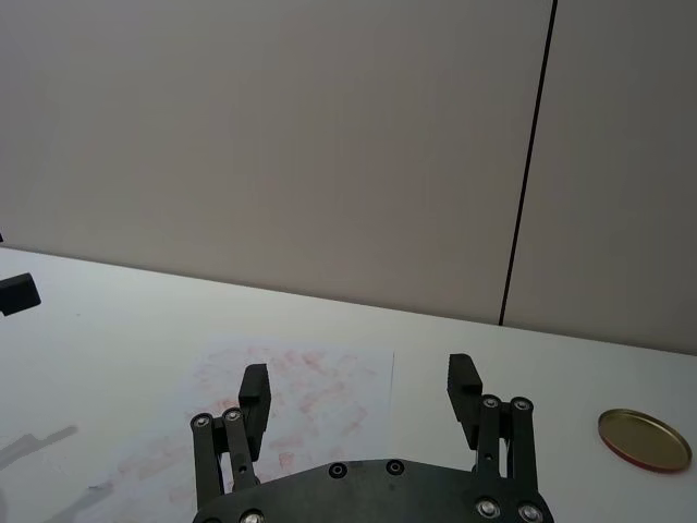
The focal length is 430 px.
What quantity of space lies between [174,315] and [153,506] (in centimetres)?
26.9

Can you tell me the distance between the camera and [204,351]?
0.464 metres

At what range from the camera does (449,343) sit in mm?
489

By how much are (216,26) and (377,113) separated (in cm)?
21.2

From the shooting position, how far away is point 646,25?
0.380 m

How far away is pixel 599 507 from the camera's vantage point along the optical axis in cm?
30.8

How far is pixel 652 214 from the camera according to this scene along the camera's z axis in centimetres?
43.5

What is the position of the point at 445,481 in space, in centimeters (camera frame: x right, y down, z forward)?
(2.2, 4.9, 9.5)

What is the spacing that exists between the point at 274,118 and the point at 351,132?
3.75 inches

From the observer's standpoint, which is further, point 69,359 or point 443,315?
point 443,315

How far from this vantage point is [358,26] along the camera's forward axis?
44.7 centimetres

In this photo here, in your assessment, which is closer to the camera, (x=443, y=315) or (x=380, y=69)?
(x=380, y=69)

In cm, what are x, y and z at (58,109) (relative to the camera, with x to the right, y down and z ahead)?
(-40.2, -21.2, 59.1)

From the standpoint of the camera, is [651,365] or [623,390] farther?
[651,365]

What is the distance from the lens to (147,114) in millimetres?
556

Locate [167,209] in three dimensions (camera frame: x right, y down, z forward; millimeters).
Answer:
(-254, -74, 604)

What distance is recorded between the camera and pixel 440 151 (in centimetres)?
47.2

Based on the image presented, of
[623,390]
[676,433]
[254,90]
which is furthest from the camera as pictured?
[254,90]

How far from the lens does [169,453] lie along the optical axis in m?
0.339

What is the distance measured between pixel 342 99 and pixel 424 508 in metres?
0.456

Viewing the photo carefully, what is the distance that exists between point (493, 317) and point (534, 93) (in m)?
0.259

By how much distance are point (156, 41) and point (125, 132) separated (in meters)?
0.129

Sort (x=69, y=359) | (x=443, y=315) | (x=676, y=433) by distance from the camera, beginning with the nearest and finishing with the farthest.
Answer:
(x=676, y=433)
(x=69, y=359)
(x=443, y=315)
